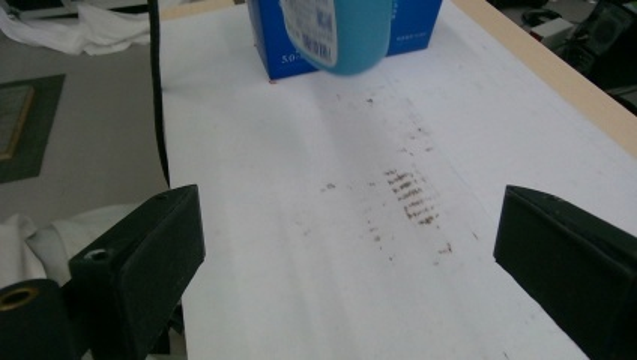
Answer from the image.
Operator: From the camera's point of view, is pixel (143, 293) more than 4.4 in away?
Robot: No
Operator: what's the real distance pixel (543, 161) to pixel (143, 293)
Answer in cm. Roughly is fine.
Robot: Around 42 cm
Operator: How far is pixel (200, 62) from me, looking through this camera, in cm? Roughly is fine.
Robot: Around 48 cm
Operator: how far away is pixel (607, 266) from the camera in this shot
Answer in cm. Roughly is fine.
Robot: Around 6 cm
